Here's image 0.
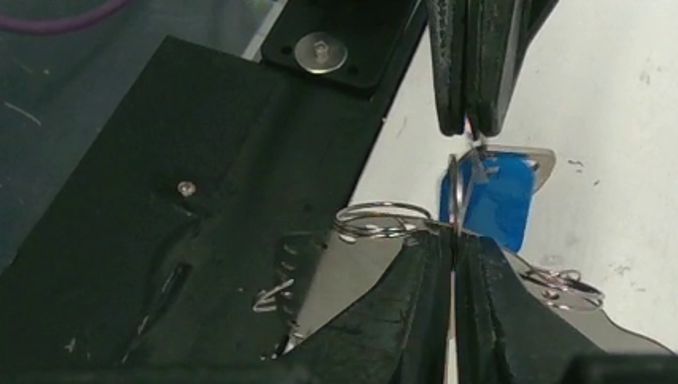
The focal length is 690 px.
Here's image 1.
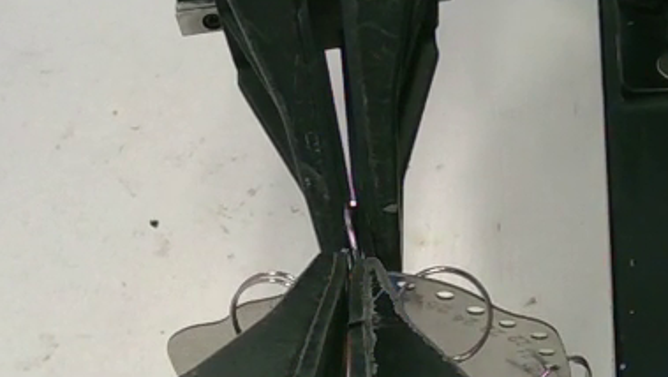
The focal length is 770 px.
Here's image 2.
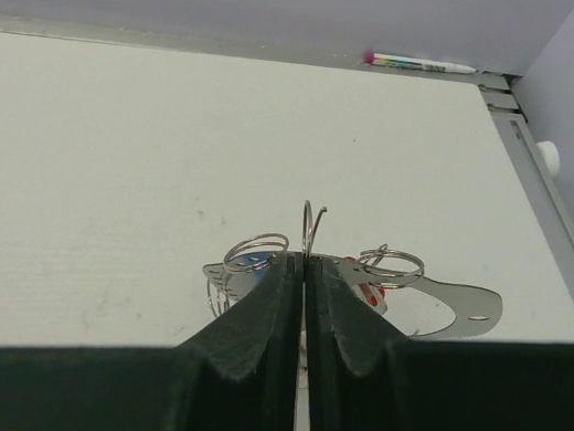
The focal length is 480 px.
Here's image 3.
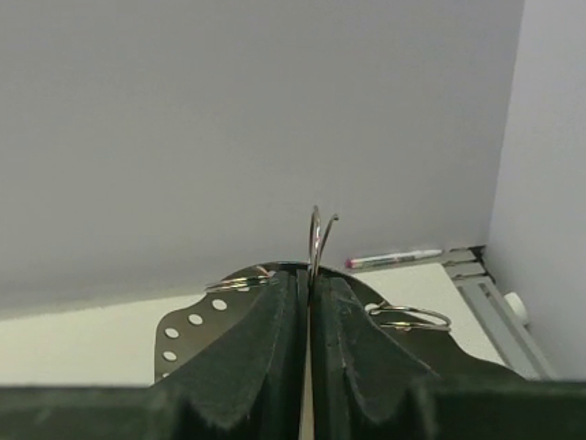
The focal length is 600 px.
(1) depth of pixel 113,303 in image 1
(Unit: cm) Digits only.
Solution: 43.6
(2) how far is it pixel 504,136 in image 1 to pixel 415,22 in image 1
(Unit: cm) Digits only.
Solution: 28.4
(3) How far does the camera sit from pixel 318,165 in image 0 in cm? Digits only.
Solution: 36.8
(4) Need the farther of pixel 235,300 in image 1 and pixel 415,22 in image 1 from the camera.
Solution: pixel 235,300 in image 1
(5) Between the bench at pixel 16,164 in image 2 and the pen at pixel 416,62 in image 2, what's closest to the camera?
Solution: bench
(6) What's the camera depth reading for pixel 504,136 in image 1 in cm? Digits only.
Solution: 44.5
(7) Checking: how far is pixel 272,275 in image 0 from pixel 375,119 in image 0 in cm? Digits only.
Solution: 10.3
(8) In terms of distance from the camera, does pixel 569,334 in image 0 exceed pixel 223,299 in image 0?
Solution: No
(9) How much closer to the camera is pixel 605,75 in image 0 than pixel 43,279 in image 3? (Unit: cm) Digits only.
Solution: 30.0
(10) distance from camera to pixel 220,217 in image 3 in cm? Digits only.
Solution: 69.2
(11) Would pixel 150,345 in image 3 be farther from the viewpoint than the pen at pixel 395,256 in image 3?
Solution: No
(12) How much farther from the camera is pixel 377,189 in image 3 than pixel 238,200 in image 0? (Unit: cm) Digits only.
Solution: 34.8
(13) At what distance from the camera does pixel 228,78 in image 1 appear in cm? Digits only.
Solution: 55.3
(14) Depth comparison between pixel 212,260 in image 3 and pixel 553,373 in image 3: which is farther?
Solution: pixel 212,260 in image 3
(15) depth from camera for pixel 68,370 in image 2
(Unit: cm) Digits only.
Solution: 3.5
